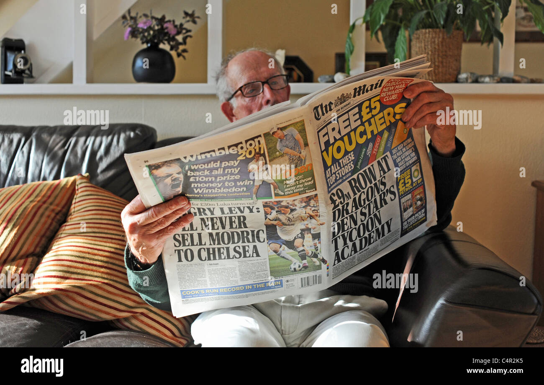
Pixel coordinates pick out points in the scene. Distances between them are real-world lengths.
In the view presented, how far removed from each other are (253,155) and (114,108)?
44.9 inches

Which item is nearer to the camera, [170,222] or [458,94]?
[170,222]

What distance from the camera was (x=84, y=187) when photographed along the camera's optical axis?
1238mm

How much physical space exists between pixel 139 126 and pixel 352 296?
89 centimetres

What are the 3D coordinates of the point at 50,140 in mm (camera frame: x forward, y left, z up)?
(1455, 713, 166)

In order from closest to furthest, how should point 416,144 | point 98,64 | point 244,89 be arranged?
point 416,144
point 244,89
point 98,64

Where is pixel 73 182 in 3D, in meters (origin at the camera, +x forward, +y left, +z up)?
(1.26, 0.55, 0.03)

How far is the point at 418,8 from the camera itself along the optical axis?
153cm

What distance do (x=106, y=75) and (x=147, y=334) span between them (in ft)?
4.96

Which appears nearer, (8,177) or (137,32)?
(8,177)

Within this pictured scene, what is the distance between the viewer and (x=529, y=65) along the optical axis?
7.41 ft

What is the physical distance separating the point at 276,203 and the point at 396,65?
1.12ft

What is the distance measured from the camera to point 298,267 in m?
0.87

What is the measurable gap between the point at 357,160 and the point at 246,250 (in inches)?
10.8

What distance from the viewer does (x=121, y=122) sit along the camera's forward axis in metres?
1.72

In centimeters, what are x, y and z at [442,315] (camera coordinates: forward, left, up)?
(77, -29, -21)

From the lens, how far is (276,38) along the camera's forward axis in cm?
254

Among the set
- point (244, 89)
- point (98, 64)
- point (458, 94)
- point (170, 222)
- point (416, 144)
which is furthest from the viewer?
point (98, 64)

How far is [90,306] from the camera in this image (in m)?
1.03

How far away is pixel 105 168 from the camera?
55.1 inches

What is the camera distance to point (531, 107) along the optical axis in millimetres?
1551

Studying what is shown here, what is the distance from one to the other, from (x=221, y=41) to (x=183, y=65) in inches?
35.2

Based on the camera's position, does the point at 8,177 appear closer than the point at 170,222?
No
